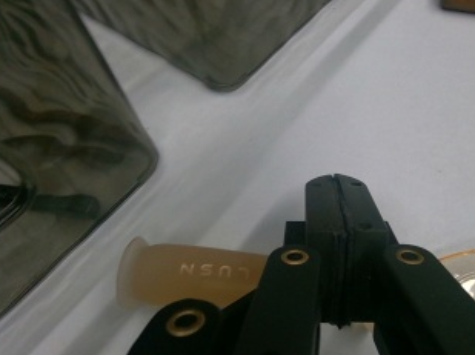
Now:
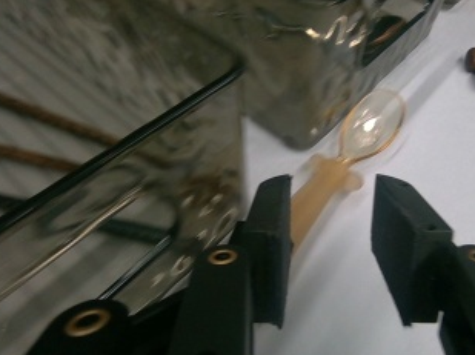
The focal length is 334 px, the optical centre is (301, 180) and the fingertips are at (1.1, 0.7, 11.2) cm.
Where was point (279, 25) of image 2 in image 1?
out of view
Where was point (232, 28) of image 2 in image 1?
out of view
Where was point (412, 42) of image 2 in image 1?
out of view
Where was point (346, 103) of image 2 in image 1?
[276, 33]
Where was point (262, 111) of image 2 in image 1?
[177, 51]
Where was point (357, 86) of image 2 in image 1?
[287, 11]
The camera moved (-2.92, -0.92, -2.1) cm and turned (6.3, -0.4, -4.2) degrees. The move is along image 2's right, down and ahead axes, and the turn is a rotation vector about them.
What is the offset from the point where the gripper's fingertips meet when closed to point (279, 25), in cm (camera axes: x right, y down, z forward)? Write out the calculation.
Match in image 1: out of view, so can't triangulate
Depth ≈ 11.9 cm
Right of the camera = (x - centre x) · depth / focal length = (279 - 301) · 11.9 / 334 = -0.8 cm
Down from the camera = (y - centre y) · depth / focal length = (25 - 180) · 11.9 / 334 = -5.5 cm
Offset = (right, down, depth) - fingertips = (-0.8, -5.5, 11.9) - (1.1, 0.7, 11.2) = (-1.9, -6.2, 0.7) cm
If I closed now, would that point be between the fingertips? no
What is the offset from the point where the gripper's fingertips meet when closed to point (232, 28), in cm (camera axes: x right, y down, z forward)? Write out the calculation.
Match in image 1: out of view, so can't triangulate
Depth ≈ 13.5 cm
Right of the camera = (x - centre x) · depth / focal length = (232 - 301) · 13.5 / 334 = -2.8 cm
Down from the camera = (y - centre y) · depth / focal length = (28 - 180) · 13.5 / 334 = -6.1 cm
Offset = (right, down, depth) - fingertips = (-2.8, -6.1, 13.5) - (1.1, 0.7, 11.2) = (-3.9, -6.8, 2.3) cm
If I closed now, would that point be between the fingertips? no
